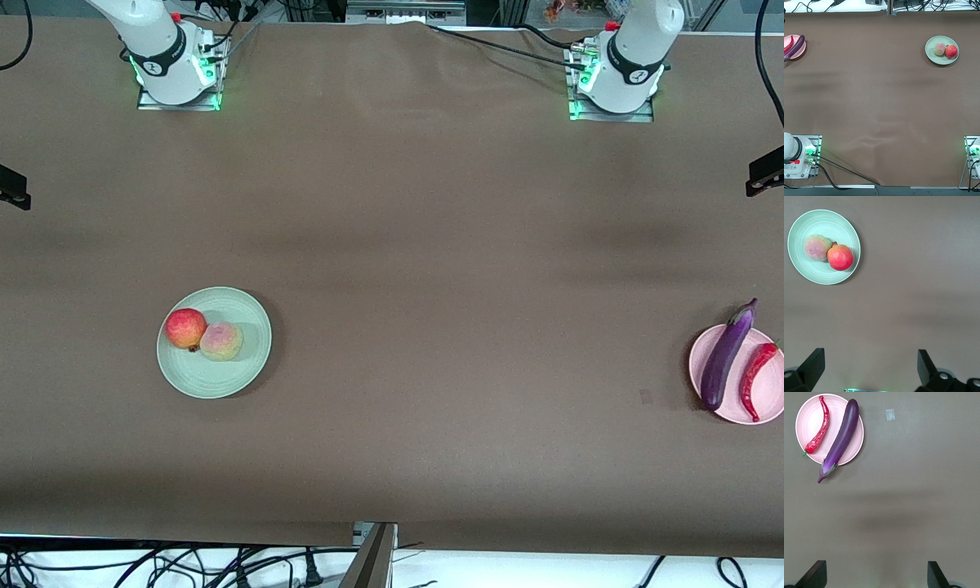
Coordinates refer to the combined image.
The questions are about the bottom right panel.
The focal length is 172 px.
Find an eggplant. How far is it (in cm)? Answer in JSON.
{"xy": [841, 435], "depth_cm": 46.5}
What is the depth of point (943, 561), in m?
0.629
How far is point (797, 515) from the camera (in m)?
0.584
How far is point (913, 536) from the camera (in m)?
0.603
